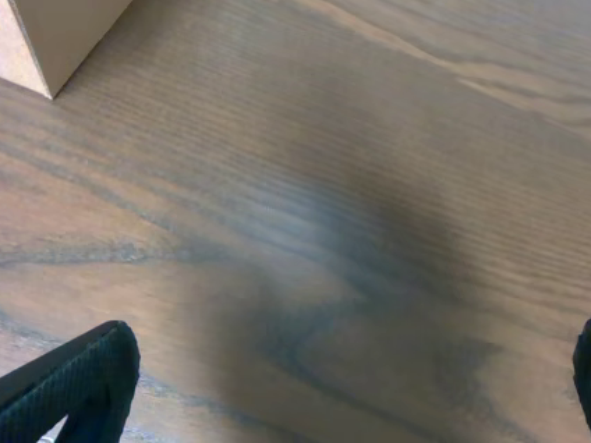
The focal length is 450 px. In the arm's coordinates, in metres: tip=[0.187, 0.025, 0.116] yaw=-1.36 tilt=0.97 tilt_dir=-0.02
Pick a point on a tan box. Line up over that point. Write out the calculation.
Tan box: at (18, 2)
Going straight down, the gripper lands at: (259, 399)
Error right in the image ≈ -0.120 m
Error up in the image ≈ 0.137 m
Image right, in the arm's axes = (cos(yaw), sin(yaw)) = (cos(-1.36), sin(-1.36)) = (0.209, -0.978)
Image up, in the arm's axes = (-sin(yaw), cos(yaw)) = (0.978, 0.209)
Move = error right × image right + error up × image up = -0.120 × (0.209, -0.978) + 0.137 × (0.978, 0.209) = (0.109, 0.146) m
Goal = tip + move = (0.187, 0.025) + (0.109, 0.146) = (0.296, 0.171) m
Distance to move = √(0.109² + 0.146²) = 0.182 m
Lined up to begin with (within 0.02 m)? 0.182 ≥ 0.02, so no
